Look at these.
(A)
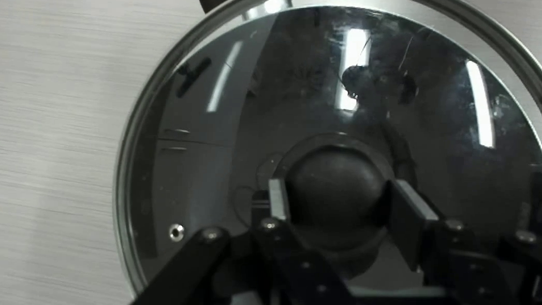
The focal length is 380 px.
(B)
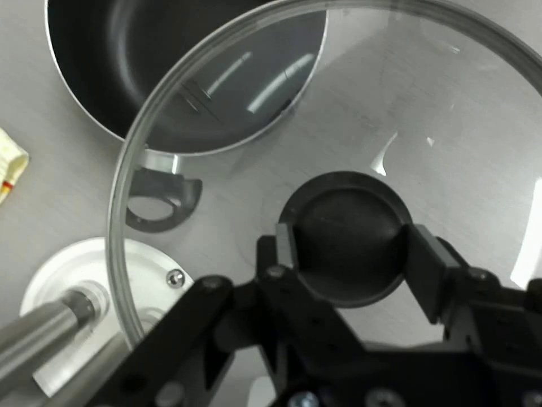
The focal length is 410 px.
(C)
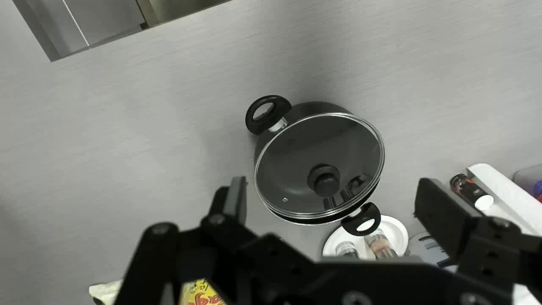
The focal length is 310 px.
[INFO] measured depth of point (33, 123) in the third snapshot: 60 centimeters
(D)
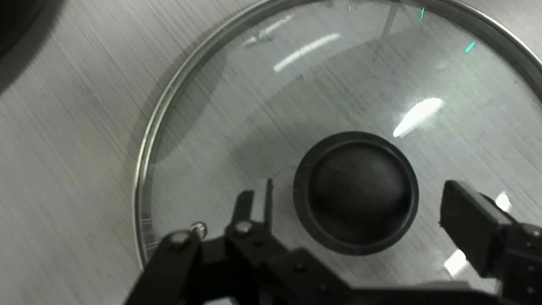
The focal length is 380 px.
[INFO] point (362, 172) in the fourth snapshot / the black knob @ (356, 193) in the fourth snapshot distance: 1 centimeter
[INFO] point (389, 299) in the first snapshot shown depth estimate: 10 centimeters
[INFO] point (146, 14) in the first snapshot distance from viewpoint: 38 centimeters
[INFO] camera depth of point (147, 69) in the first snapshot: 37 centimeters
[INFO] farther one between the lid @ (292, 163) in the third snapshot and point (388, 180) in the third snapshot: point (388, 180) in the third snapshot
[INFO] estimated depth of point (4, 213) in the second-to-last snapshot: 68 centimeters
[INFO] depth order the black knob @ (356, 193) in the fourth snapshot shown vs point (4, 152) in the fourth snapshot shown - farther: point (4, 152) in the fourth snapshot shown
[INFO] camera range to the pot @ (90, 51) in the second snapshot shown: 43 centimeters
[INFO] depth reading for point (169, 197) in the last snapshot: 23 centimeters
